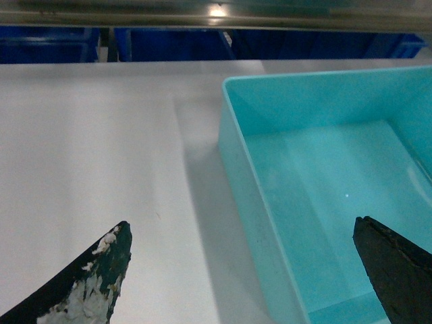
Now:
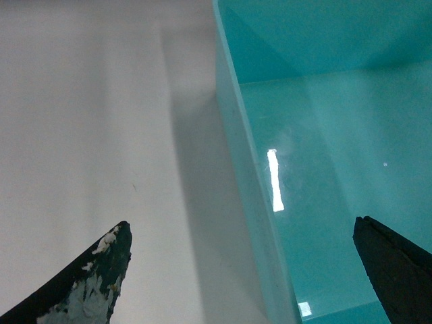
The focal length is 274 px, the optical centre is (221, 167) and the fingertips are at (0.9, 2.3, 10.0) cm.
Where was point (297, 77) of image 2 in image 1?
[276, 132]
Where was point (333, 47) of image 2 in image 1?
[300, 111]
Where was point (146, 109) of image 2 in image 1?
[165, 156]
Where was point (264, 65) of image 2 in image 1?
[254, 123]
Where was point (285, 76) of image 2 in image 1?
[268, 132]
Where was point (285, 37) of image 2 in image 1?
[267, 105]
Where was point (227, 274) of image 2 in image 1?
[235, 282]
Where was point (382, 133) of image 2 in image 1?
[342, 171]
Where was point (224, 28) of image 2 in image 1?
[229, 98]
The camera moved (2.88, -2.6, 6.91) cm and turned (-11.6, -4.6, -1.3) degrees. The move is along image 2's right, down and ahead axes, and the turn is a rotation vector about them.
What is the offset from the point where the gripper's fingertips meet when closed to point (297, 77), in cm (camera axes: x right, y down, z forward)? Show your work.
Same point in image 1: (276, 132)
Lens distortion: small
Without the rotation = (276, 132) rotated by (11.6, 4.6, 1.3) degrees = (304, 74)
Disparity in x = 304 - 297 = 7 px, too small to triangulate
Depth ≈ 27.6 cm
Right of the camera = (x - centre x) * depth / focal length = (297 - 221) * 27.6 / 274 = 7.7 cm
Down from the camera = (y - centre y) * depth / focal length = (77 - 167) * 27.6 / 274 = -9.1 cm
Offset = (right, down, depth) - fingertips = (7.7, -9.1, 27.6) - (0.9, 2.3, 10.0) = (6.8, -11.4, 17.6) cm
Between the fingers? no
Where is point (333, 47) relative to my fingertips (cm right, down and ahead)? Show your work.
Same point in image 1: (300, 111)
Lens distortion: small
Without the rotation = (300, 111) rotated by (11.6, 4.6, 1.3) degrees = (333, 50)
Disparity in y = 50 - 47 = 3 px, too small to triangulate
Depth ≈ 24.5 cm
Right of the camera ≈ 10.2 cm
Down from the camera ≈ -10.9 cm
Offset = (right, down, depth) - fingertips = (10.2, -10.9, 24.5) - (0.9, 2.3, 10.0) = (9.3, -13.2, 14.5) cm
Between the fingers? no
